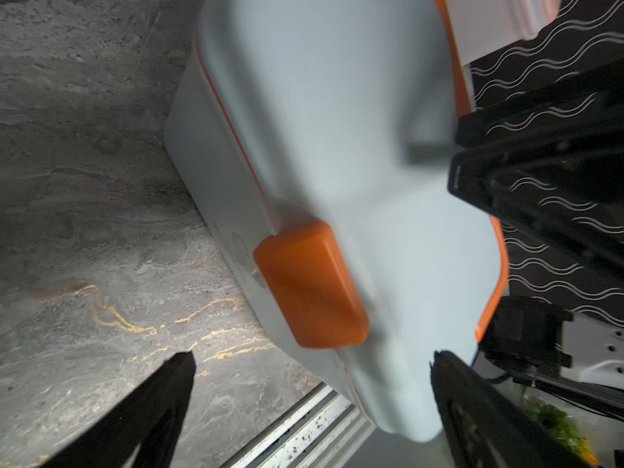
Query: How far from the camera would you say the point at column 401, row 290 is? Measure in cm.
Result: 11.6
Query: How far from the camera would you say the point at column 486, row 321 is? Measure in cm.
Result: 16.7
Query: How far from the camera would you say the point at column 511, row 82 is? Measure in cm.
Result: 51.8
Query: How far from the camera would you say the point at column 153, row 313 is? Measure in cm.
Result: 19.5
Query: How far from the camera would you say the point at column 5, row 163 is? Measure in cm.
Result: 15.1
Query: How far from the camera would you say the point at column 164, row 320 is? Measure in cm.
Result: 19.9
